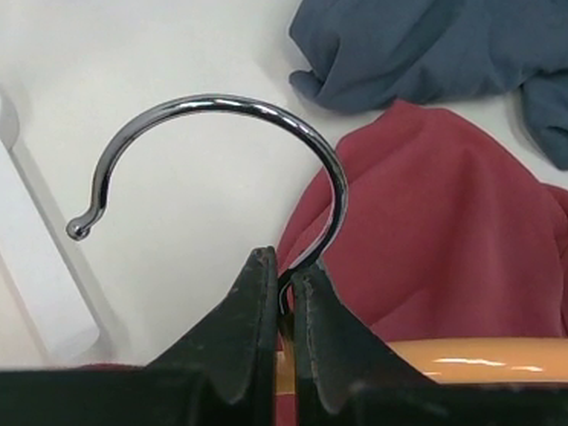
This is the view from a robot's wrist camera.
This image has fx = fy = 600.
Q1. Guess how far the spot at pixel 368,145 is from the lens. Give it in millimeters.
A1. Close to 355 mm.

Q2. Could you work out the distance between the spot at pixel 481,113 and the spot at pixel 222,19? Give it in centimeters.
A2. Somewhere around 19.8 cm.

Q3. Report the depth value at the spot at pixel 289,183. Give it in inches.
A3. Close to 15.1 in.

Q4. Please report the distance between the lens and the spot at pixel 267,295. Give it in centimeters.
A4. Approximately 11.2 cm.

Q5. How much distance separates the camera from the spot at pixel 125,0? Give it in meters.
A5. Around 0.439 m.

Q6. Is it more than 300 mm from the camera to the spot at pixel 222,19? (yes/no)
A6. yes

